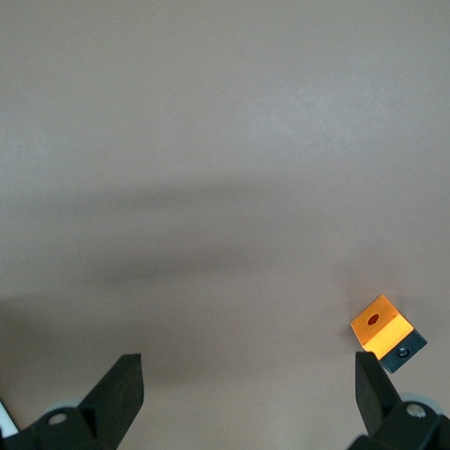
Input: Checking alignment with the orange cube seen at (383,327): does the arm go left or right?
Output: right
Input: How far ahead along the tool axis is the orange cube seen at (383,327) from the TCP? (Unit: cm) Just the number.
Output: 33.3
